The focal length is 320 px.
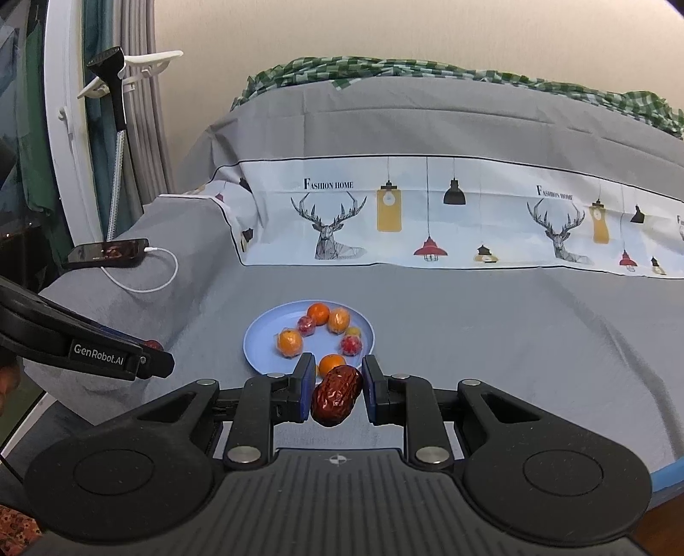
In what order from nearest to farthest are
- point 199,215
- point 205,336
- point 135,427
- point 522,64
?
point 135,427 → point 205,336 → point 199,215 → point 522,64

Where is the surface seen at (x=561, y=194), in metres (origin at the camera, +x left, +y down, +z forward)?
(-0.599, -0.252, 0.689)

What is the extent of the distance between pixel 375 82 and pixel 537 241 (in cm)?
59.9

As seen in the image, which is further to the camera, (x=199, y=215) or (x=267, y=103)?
(x=267, y=103)

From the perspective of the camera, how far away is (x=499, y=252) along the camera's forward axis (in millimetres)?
716

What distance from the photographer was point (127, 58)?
56.7cm

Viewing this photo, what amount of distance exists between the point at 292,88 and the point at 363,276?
573mm

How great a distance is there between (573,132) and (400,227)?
1.917 ft

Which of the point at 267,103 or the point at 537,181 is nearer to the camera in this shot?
the point at 537,181

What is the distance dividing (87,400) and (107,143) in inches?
34.69

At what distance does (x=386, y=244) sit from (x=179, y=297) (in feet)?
1.600

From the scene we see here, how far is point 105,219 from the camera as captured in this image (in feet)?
2.947

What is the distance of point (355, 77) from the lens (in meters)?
0.748

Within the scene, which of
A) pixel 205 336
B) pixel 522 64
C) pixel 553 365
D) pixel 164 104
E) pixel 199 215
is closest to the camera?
pixel 553 365

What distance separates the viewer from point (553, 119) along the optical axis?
638 mm

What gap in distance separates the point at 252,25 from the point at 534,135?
94.5 cm

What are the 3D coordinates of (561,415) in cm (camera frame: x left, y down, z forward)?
(-29.8, 17.2, 33.0)

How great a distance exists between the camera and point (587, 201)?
67.2 centimetres

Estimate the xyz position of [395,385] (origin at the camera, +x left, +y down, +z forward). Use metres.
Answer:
(-0.019, 0.033, 0.103)

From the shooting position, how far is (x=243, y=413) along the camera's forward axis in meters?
0.074

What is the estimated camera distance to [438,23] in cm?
69.2

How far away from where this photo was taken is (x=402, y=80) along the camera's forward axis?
71.7 centimetres

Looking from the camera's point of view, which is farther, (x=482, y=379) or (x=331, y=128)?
(x=331, y=128)
